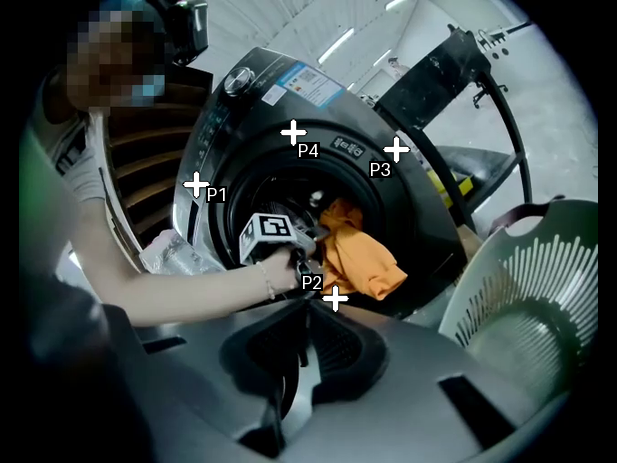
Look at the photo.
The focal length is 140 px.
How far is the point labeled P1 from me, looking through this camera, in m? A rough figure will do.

about 0.26 metres

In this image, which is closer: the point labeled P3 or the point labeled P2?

the point labeled P3

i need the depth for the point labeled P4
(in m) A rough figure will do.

about 0.21 metres

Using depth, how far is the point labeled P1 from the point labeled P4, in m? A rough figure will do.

about 0.26 metres

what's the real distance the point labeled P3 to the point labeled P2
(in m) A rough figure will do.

about 0.40 metres

